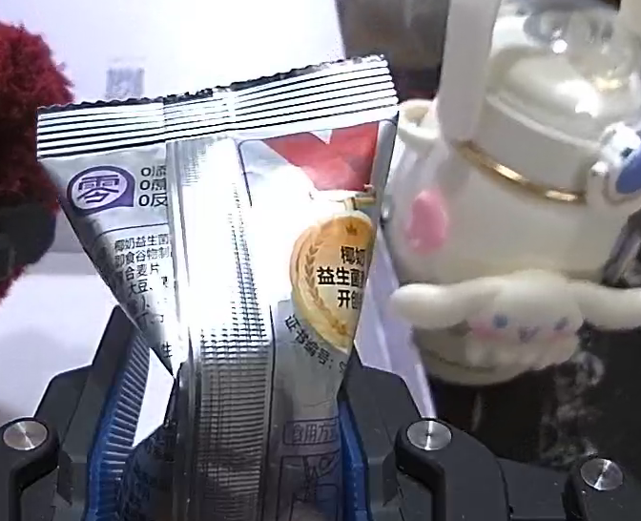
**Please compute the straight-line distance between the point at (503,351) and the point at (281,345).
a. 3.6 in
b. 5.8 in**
b.

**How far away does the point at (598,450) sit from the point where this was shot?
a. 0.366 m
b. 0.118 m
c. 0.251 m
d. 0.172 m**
c.

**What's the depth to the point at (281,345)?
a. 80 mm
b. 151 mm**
a.

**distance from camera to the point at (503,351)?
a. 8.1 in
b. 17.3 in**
a.

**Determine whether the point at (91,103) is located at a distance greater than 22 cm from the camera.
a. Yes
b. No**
b.

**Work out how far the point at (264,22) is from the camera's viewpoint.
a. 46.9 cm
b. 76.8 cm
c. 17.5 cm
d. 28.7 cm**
d.

